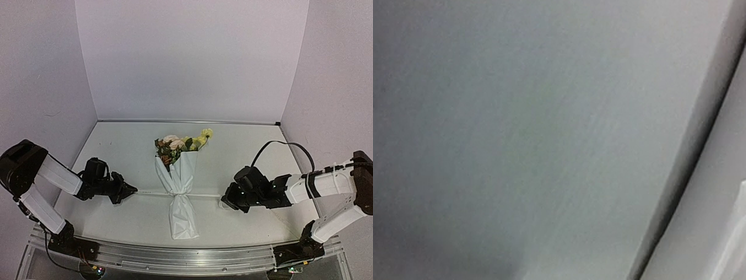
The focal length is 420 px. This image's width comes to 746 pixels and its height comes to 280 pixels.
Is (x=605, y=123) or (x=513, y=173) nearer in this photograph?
(x=513, y=173)

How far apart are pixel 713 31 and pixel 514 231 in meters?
0.103

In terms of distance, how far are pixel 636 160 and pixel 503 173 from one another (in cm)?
6.4

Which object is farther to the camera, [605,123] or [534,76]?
[605,123]

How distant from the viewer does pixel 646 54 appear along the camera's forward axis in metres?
0.102

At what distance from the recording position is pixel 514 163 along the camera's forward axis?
7.6cm

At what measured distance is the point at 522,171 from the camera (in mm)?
79

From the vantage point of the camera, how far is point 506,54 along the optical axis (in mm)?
62

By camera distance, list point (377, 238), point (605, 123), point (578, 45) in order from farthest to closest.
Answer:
1. point (605, 123)
2. point (578, 45)
3. point (377, 238)

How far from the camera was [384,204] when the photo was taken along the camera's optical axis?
0.055 m

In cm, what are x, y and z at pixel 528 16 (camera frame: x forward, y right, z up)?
(6.2, -0.5, 1.9)

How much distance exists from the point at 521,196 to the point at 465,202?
0.051ft

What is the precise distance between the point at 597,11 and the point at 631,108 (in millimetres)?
37

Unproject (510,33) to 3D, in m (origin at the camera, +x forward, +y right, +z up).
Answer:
(0.061, -0.007, 0.016)

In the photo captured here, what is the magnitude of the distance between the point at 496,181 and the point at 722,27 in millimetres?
116

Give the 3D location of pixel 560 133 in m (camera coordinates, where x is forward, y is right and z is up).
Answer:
(0.084, 0.000, 0.001)

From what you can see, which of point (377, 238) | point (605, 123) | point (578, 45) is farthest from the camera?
point (605, 123)

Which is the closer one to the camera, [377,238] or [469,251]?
[377,238]

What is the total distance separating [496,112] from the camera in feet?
0.218

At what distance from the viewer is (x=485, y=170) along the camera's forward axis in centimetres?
7.1

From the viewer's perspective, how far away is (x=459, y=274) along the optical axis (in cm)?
7.8

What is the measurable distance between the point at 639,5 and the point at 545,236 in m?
0.059

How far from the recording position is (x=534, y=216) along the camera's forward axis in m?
0.091
